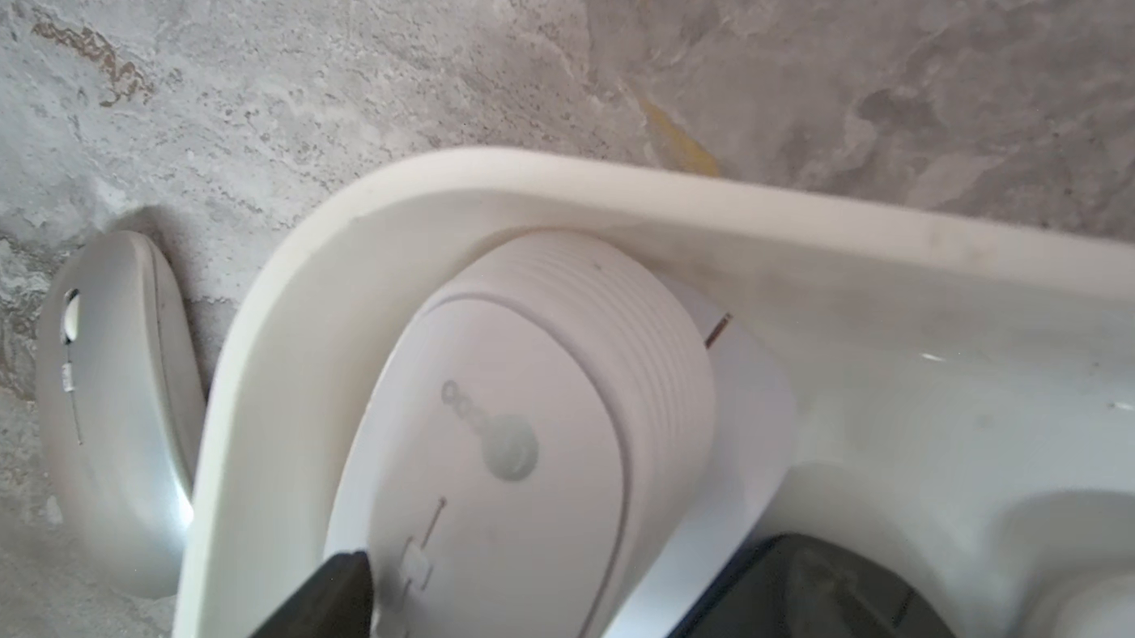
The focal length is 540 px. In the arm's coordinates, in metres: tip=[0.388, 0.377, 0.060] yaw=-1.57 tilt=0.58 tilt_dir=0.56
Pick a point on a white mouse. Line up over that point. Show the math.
White mouse: pixel (520, 465)
Spot straight below the gripper: (581, 581)
Error right in the picture ≈ -0.006 m
Error up in the picture ≈ 0.022 m
Picture right, in the arm's axes = (cos(yaw), sin(yaw)) = (cos(-1.57), sin(-1.57)) = (0.001, -1.000)
Picture up, in the arm's axes = (-sin(yaw), cos(yaw)) = (1.000, 0.001)
Move = error right · picture right + error up · picture up = -0.006 · (0.001, -1.000) + 0.022 · (1.000, 0.001) = (0.022, 0.006) m
New position = tip + move = (0.388, 0.377) + (0.022, 0.006) = (0.410, 0.383) m
Length of the move = √(0.022² + 0.006²) = 0.023 m
Lined up before moving (within 0.02 m)? 0.023 ≥ 0.02, so no
